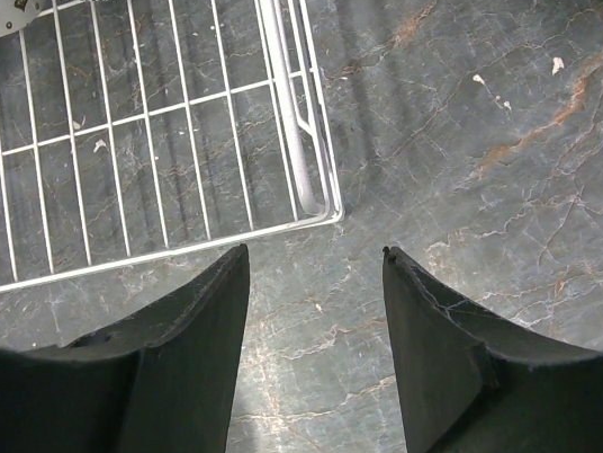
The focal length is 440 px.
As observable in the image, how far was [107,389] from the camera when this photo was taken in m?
0.05

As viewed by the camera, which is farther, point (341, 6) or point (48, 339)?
point (48, 339)

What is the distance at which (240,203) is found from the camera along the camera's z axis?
30.2cm

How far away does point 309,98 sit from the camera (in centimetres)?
29.0

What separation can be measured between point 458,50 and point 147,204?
0.772 feet

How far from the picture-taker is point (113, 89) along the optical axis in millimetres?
324

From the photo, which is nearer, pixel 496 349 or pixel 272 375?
pixel 496 349

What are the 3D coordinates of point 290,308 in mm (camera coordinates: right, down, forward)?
(-7, 54, 294)

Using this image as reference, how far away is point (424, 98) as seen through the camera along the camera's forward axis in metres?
0.28

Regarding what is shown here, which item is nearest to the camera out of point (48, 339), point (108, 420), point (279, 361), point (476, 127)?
point (108, 420)

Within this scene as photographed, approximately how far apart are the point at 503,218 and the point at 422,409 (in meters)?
0.20

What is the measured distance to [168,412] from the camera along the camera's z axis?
7.0cm

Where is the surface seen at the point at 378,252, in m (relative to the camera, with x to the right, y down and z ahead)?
(0.050, 0.017, 0.282)

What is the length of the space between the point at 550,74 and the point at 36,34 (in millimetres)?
370

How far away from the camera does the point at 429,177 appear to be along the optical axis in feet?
0.91

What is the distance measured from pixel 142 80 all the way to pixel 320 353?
22.9 centimetres

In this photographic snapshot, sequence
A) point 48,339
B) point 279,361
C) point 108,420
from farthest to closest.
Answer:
point 48,339 > point 279,361 > point 108,420

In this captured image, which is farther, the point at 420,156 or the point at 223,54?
the point at 223,54

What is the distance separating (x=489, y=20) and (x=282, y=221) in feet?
0.61

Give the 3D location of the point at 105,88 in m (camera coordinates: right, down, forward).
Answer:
(-0.144, -0.102, 0.325)

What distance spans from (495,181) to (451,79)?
2.80 inches

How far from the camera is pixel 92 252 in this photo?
0.33m

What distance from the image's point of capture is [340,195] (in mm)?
292
